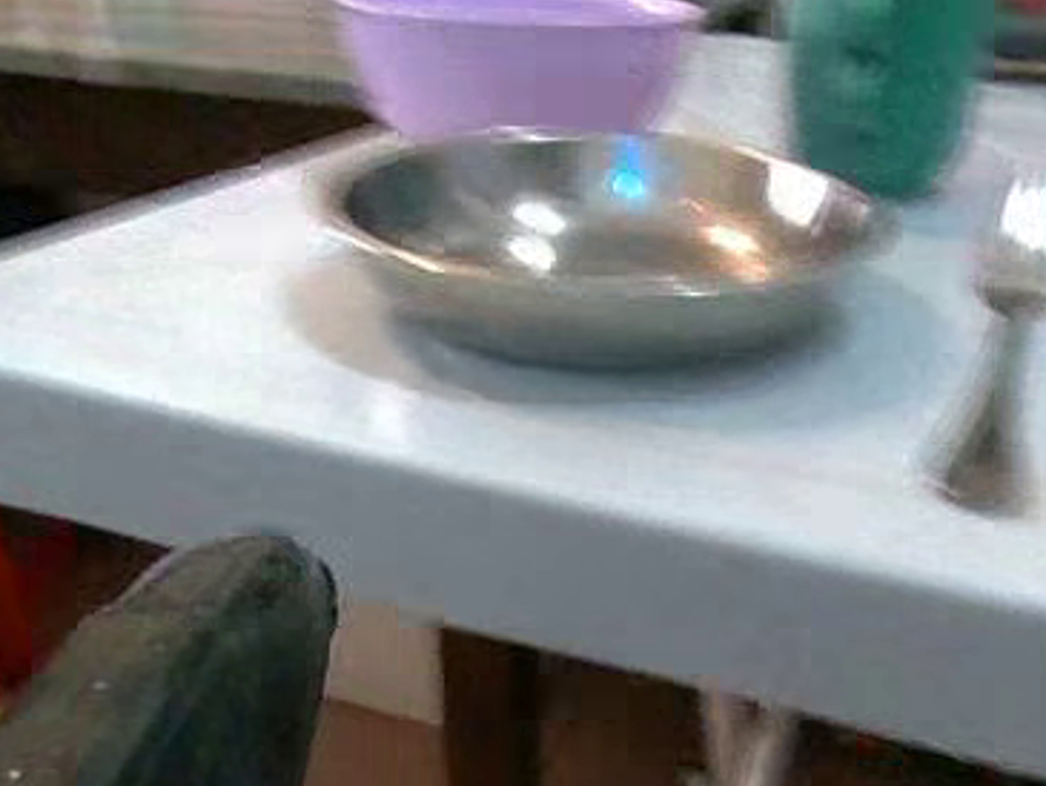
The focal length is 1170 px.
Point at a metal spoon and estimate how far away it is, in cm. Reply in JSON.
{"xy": [1024, 251], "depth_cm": 34.9}
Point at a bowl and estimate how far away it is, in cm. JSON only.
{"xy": [451, 53], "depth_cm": 38.9}
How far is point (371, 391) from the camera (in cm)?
27.2
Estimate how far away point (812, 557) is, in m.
0.212
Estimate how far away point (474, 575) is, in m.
0.239
